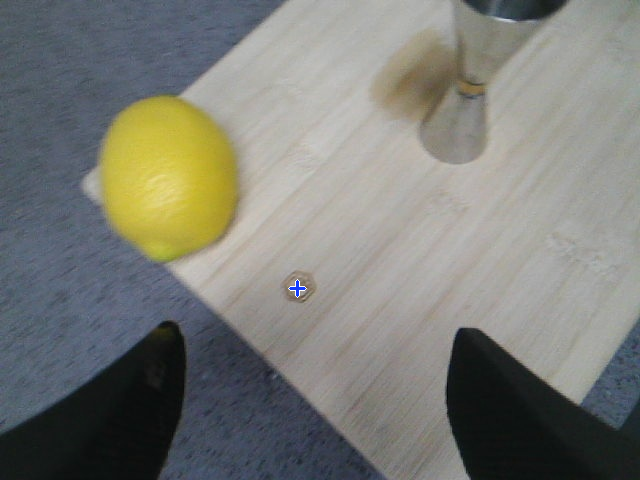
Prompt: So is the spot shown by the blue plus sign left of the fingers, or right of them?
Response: left

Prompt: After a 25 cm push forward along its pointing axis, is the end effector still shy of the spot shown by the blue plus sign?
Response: No

